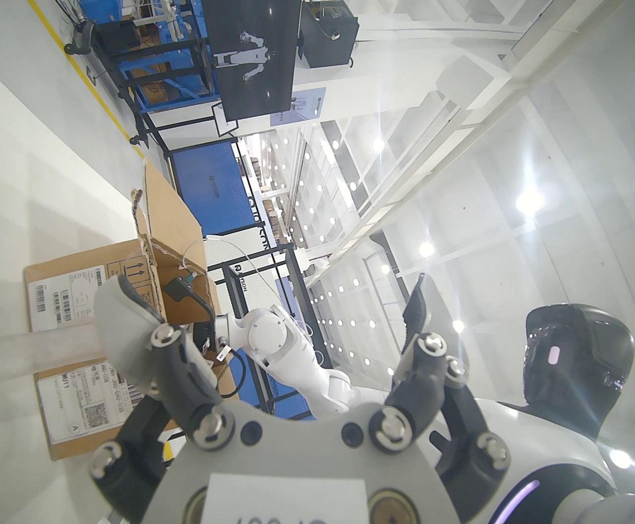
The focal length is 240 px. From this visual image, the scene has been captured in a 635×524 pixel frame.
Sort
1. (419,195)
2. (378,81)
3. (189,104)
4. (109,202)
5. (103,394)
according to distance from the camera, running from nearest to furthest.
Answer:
(103,394), (109,202), (189,104), (378,81), (419,195)

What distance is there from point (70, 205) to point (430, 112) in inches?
224.56

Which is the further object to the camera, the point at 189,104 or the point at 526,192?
the point at 526,192

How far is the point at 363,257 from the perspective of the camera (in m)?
6.50

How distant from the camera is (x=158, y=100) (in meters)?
2.81

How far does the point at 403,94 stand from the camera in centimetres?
398.1

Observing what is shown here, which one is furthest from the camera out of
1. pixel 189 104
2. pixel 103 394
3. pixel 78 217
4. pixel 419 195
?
pixel 419 195

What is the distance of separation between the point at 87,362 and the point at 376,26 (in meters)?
4.70

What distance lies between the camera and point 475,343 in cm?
526.3

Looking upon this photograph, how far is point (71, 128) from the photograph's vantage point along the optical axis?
1.46 metres

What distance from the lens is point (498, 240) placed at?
464.3 cm

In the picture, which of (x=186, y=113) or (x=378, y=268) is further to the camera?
(x=378, y=268)

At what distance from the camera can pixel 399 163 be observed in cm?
516.1

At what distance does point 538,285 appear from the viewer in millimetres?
4264

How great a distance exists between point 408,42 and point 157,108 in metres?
3.68

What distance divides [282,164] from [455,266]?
472.3cm

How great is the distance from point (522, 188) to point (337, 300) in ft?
15.60

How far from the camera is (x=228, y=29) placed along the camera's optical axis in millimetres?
1842

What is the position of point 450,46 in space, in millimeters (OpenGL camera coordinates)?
(2222, 3317, -3314)

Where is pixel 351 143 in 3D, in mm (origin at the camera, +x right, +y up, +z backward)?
(1087, 2738, -5244)

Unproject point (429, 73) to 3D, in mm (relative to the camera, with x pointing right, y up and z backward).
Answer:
(2064, 3160, -3687)

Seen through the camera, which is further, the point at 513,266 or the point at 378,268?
the point at 378,268

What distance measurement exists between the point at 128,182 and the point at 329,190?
176.47 inches
